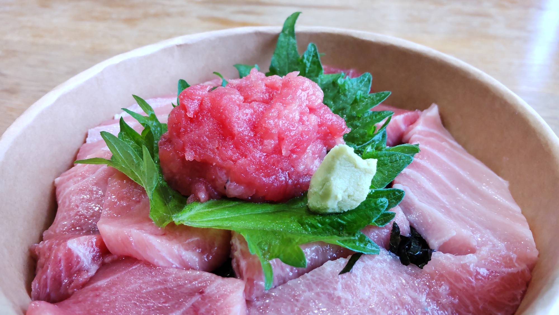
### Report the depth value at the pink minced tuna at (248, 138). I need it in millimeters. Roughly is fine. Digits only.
111

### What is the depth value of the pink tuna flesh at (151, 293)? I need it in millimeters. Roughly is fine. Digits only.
104

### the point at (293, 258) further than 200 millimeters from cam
No

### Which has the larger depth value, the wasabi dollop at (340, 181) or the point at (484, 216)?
point at (484, 216)

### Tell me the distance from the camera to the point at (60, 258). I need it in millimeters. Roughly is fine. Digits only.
109

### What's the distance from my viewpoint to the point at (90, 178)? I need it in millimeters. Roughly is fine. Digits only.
131

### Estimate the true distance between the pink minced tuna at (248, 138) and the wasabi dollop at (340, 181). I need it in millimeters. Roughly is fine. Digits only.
28

